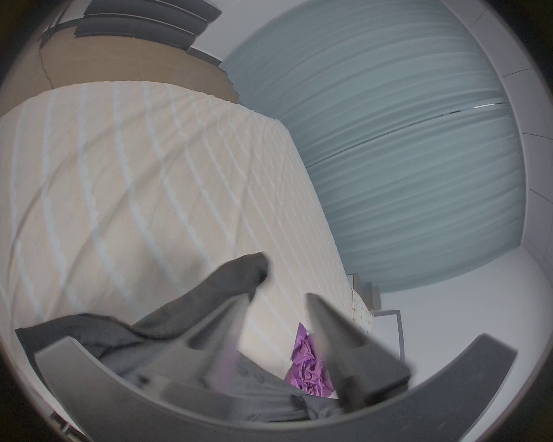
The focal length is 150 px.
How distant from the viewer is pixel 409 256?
1.201 meters

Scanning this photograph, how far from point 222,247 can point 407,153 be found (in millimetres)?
1469

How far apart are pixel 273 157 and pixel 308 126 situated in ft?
2.711

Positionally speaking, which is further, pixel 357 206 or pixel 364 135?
pixel 357 206

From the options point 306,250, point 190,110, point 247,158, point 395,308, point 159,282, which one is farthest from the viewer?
point 395,308

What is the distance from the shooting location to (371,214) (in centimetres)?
124.7

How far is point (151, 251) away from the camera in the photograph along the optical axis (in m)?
0.195

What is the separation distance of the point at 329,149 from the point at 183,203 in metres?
1.275

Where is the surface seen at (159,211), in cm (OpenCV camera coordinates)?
(-20.3, -1.6, 22.1)

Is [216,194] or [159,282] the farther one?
[216,194]

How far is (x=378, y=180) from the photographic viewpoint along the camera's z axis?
111.0 centimetres

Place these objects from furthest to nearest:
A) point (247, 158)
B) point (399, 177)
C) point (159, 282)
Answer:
point (399, 177), point (247, 158), point (159, 282)

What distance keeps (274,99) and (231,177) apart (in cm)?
132.3

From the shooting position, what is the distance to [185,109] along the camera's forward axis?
11.94 inches

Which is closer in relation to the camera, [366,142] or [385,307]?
[366,142]

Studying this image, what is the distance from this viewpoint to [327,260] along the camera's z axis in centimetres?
88.3

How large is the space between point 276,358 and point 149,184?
51.9 centimetres

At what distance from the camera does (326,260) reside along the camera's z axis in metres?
0.874

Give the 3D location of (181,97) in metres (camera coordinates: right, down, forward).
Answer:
(-0.260, -0.340, 0.296)

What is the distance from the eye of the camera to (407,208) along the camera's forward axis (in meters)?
1.069

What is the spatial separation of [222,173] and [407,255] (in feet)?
5.848

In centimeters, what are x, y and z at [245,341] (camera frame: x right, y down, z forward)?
(-6.8, 27.5, 28.2)

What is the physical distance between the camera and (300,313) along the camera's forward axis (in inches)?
19.27
